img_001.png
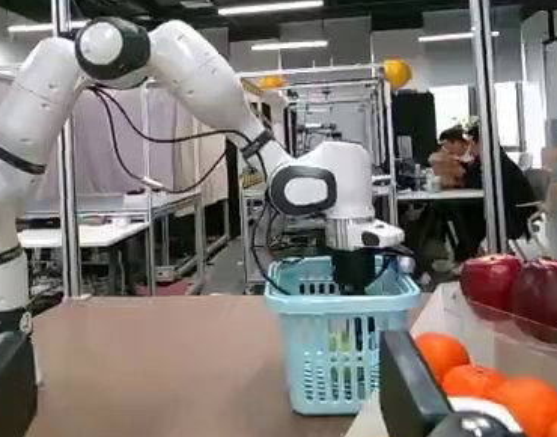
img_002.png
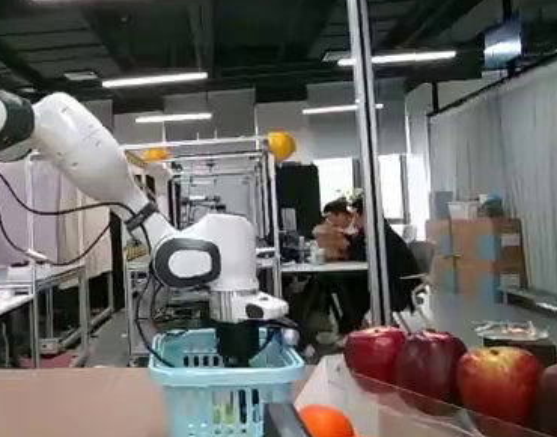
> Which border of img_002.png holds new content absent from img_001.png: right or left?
right
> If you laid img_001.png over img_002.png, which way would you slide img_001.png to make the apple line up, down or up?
down
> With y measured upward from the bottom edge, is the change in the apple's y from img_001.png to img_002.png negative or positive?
negative
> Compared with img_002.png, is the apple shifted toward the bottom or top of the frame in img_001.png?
top
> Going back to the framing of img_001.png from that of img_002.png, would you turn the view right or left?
left
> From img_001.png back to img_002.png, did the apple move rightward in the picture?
no
